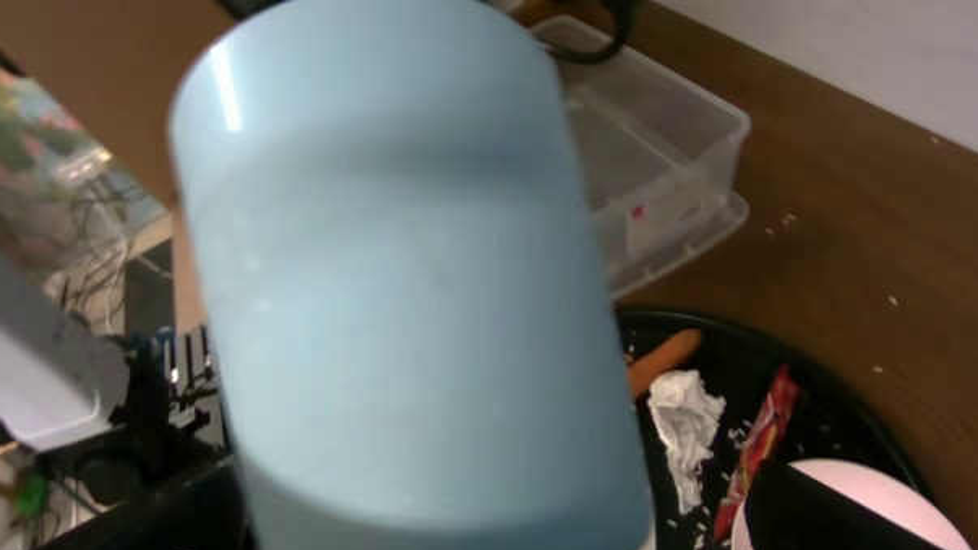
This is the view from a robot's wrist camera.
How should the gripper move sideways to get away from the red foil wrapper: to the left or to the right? left
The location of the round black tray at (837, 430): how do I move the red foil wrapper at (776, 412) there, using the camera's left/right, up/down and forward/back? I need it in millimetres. right: 37, down: 10, back: 13
